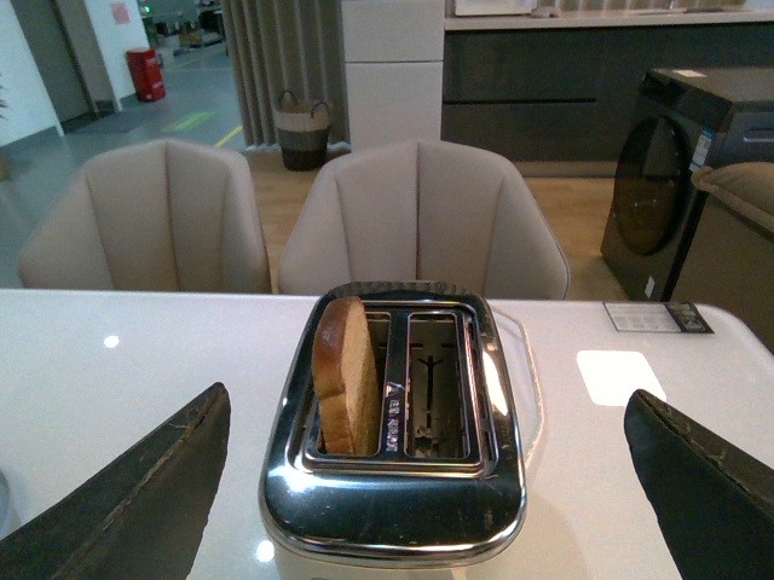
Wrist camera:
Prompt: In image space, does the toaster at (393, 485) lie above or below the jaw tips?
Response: below

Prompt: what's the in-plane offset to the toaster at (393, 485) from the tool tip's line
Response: left 0.5 centimeters; down 15.4 centimeters

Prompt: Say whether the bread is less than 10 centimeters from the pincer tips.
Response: no

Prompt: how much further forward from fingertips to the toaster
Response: 10.1 centimeters

